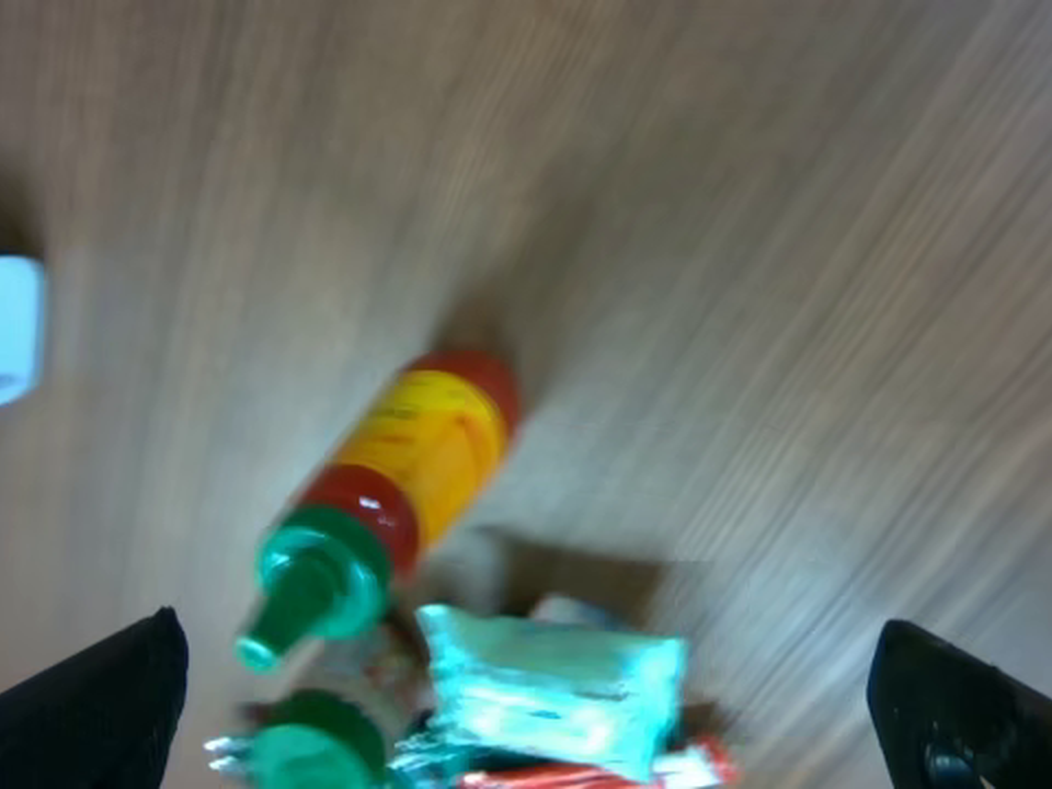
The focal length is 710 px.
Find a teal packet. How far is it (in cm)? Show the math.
Pixel: (557, 691)
Opposite edges: (432, 678), (675, 712)
Span in pixels = √((675 - 432)² + (712 - 678)²) = 245 px
Physical span ≈ 11.7 cm
Depth = focal length × physical span / span in pixels = 710 × 11.7 / 245 = 33.9 cm
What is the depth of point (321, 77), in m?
0.31
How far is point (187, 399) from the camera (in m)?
0.39
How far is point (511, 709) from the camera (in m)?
0.33
